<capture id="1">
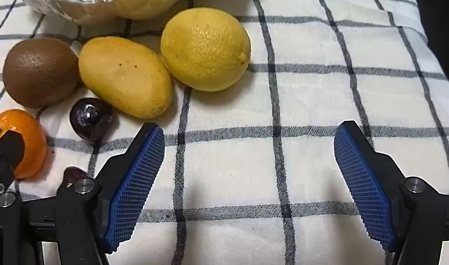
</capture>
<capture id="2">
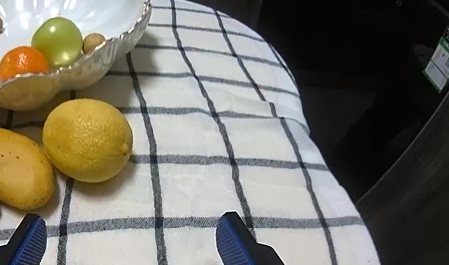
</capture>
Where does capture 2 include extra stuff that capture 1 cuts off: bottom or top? top
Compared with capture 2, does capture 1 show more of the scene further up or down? down
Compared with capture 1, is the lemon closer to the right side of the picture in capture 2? no
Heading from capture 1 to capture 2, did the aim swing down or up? up
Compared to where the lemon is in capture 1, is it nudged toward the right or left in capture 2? left
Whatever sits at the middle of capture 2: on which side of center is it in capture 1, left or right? right
